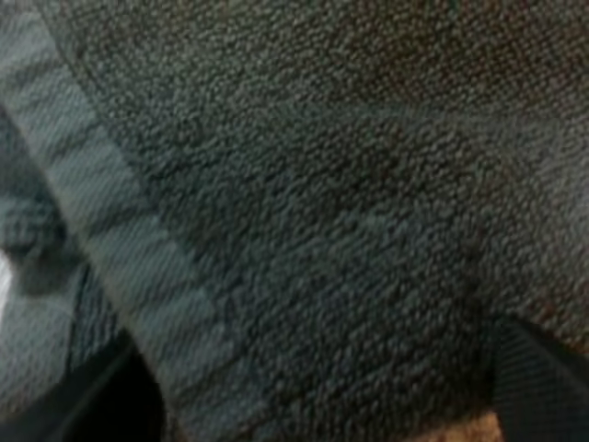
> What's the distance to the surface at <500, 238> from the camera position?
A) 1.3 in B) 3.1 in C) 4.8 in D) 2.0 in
C
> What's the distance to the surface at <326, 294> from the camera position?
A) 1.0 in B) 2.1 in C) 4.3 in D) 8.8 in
C
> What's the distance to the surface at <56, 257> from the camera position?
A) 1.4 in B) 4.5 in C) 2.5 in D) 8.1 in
B
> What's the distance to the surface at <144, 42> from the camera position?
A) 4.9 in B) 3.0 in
A
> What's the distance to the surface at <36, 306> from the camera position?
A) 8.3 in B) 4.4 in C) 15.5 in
B
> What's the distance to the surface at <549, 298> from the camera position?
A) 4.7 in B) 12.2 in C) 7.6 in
A
